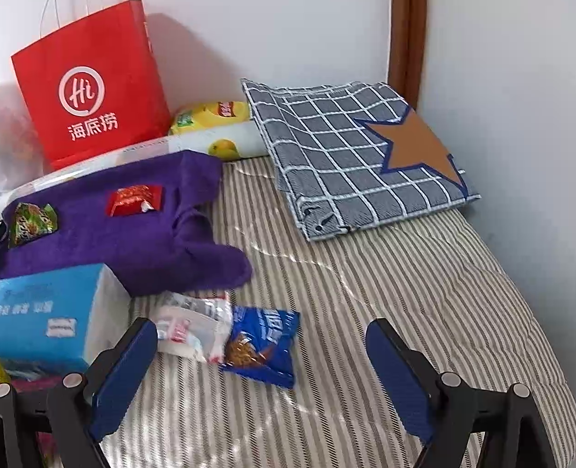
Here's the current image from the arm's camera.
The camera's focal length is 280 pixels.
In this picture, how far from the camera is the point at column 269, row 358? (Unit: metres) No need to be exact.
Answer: about 0.18 metres
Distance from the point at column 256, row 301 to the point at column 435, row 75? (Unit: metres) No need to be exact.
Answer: about 0.51 metres
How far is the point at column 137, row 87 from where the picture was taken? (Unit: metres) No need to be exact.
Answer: about 0.33 metres
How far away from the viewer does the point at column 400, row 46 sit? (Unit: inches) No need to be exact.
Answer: about 17 inches
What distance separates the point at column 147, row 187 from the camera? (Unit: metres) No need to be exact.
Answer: about 0.33 metres
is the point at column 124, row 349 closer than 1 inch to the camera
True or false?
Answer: false
